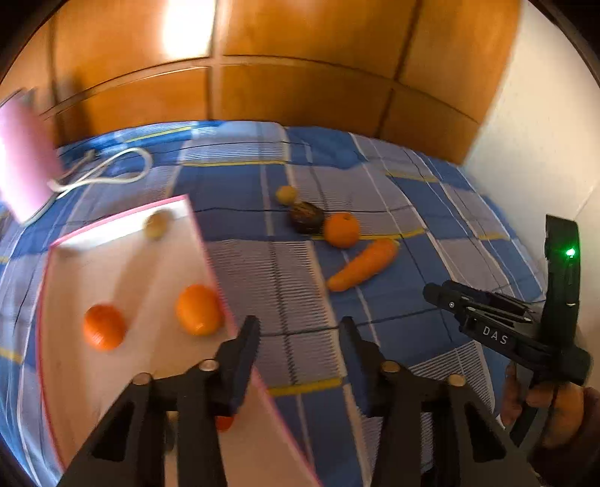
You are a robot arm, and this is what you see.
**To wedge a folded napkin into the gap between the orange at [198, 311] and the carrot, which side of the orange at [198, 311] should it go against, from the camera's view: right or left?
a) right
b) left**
a

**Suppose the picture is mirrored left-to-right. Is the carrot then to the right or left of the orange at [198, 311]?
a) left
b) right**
a

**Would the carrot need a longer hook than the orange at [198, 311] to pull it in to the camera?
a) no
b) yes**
b

